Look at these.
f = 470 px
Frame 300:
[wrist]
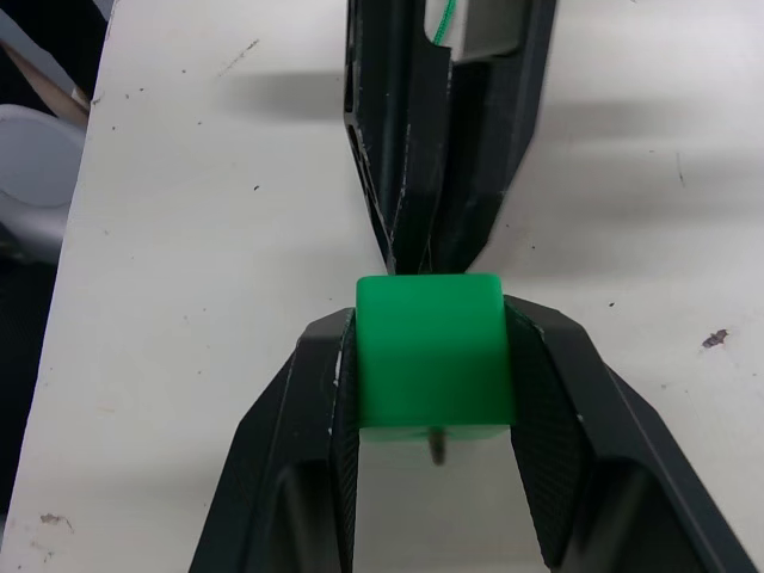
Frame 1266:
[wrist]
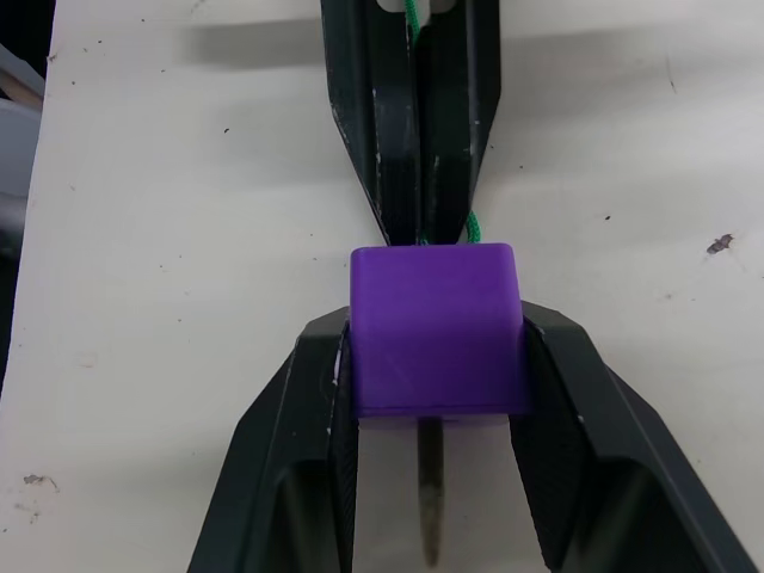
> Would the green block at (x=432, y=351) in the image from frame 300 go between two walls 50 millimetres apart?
Yes
